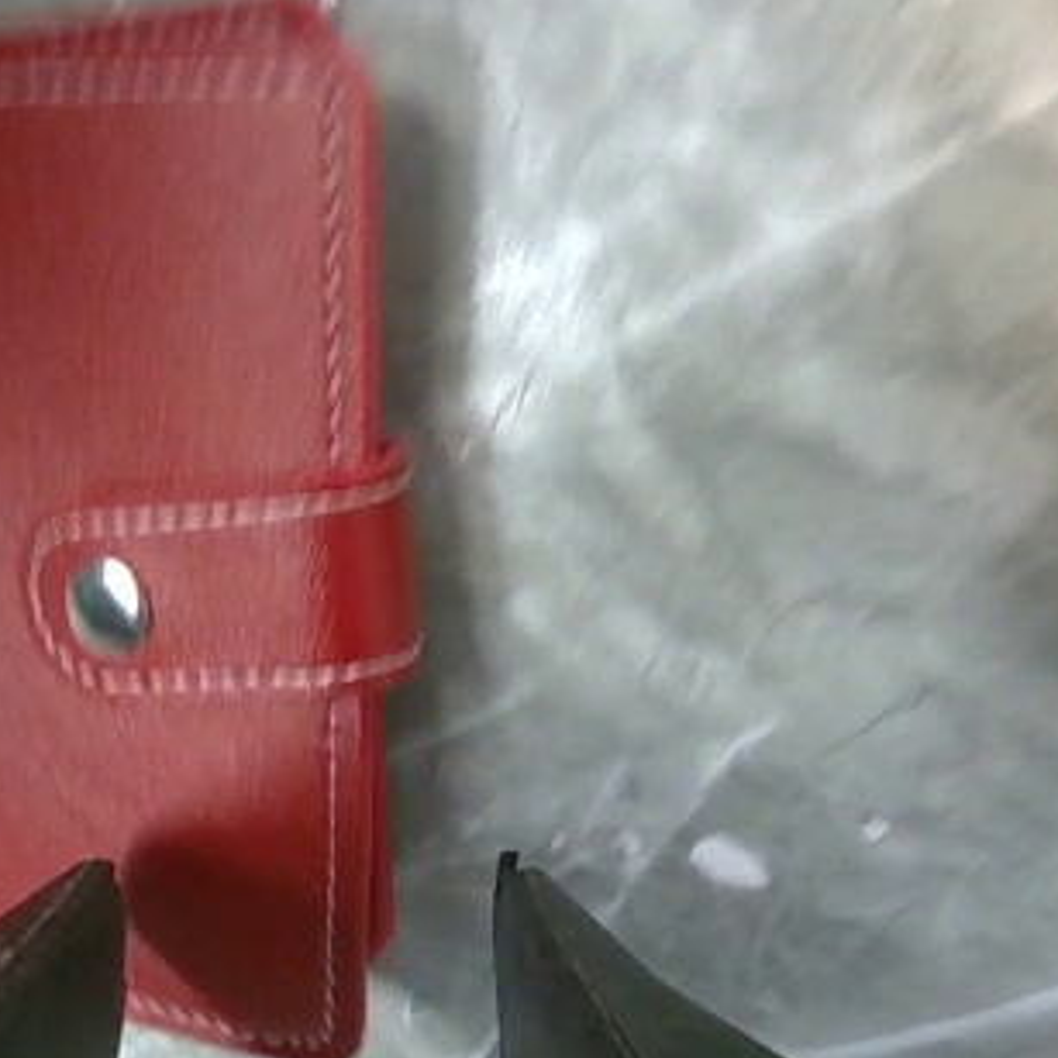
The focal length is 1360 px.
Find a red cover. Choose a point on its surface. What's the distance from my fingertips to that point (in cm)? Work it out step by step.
Where the fingertips would meet: pixel (307, 899), depth: about 14.9 cm
Red cover: pixel (91, 239), depth: about 12.6 cm
Forward = object depth - fingertip depth = 12.6 - 14.9 = -2.3 cm
Right of the fingertips: about -1.9 cm
Down from the fingertips: about -6.4 cm
Total distance = sqrt(forward^2 + right^2 + down^2) = sqrt((-2.3)^2 + (-1.9)^2 + (-6.4)^2) = 7.1 cm
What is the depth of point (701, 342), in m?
0.125
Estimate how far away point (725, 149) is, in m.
0.118
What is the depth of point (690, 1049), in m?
0.093
